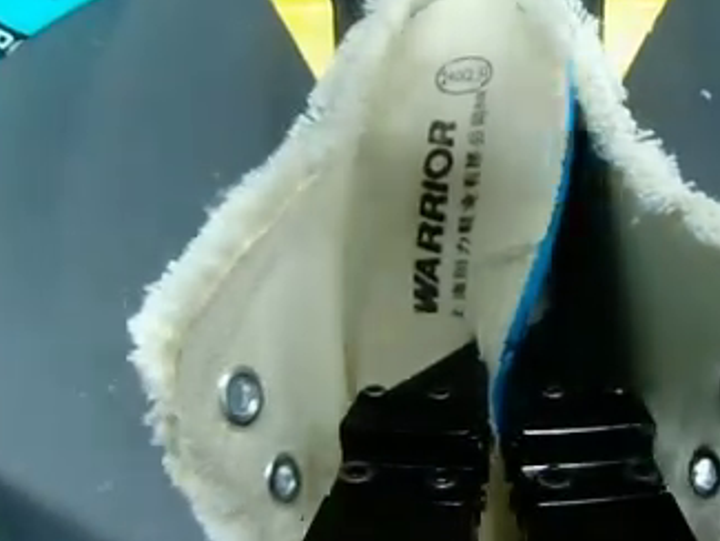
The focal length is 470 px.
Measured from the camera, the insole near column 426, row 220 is 10.9 centimetres away.
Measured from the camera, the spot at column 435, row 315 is 10.6 centimetres away.
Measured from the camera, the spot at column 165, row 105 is 19.2 centimetres away.
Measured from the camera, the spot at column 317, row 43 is 12.2 centimetres away.
